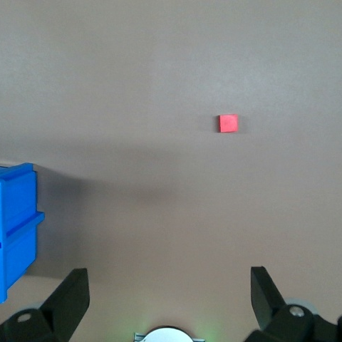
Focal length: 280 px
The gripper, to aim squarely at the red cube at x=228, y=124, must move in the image up.
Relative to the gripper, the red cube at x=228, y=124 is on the right.
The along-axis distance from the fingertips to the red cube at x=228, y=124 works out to 42 cm.
